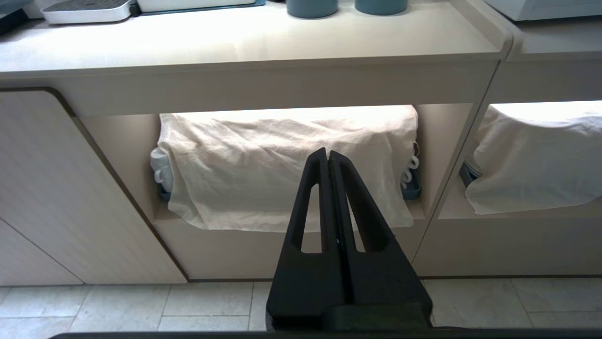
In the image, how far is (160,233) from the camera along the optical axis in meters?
0.959

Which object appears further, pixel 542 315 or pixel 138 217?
pixel 542 315

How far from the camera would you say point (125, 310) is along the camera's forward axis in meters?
1.153

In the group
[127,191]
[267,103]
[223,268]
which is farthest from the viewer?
[223,268]

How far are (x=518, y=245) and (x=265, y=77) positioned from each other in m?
0.974

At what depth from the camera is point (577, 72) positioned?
21.13 inches

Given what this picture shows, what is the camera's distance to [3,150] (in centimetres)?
68.0

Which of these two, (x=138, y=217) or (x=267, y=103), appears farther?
(x=138, y=217)

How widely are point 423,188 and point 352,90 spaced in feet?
1.512

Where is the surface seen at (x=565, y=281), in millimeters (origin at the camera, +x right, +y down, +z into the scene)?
(984, 408, 1132)

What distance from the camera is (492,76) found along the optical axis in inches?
21.98

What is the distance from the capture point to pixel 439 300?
111.2 centimetres

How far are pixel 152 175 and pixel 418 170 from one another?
793 mm

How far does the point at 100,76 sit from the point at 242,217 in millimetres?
508

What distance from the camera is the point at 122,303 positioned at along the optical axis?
116.8 centimetres

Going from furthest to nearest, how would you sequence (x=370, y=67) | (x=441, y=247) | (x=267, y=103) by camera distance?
(x=441, y=247), (x=267, y=103), (x=370, y=67)

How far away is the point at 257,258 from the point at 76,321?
74.4cm

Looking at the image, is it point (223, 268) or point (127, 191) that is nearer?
point (127, 191)

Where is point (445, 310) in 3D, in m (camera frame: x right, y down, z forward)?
(0.519, 0.498, 1.095)

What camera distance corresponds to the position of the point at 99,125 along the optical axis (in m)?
0.686

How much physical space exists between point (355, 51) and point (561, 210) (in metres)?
0.828

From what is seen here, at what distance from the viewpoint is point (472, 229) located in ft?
3.027

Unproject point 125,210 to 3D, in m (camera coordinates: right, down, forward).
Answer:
(-0.486, 0.105, 0.839)
